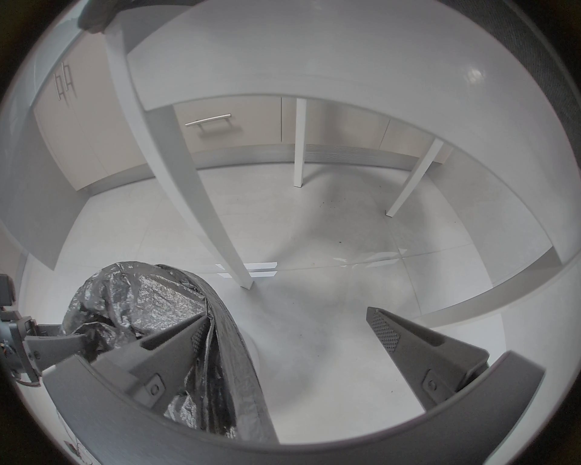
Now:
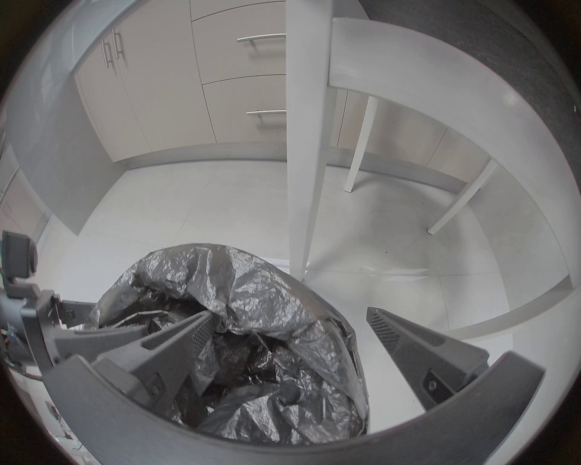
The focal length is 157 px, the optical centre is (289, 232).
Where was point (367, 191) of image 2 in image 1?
[318, 183]
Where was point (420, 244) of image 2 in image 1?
[378, 229]
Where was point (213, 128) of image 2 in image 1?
hidden
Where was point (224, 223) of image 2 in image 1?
[177, 237]
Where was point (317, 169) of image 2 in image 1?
[177, 183]
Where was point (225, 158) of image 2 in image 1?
hidden
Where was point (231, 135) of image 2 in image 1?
hidden
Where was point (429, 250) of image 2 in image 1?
[389, 233]
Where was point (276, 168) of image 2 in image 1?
[224, 174]
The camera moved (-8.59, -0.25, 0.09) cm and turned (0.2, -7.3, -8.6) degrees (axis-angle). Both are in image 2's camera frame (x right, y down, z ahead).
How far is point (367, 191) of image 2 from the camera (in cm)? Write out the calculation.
Same point in image 1: (318, 183)
Lens distortion: too large to triangulate
Depth by eye ≈ 52.6 cm
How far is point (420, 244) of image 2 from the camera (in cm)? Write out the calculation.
Same point in image 1: (378, 229)
Lens distortion: too large to triangulate
Depth by eye ≈ 40.1 cm
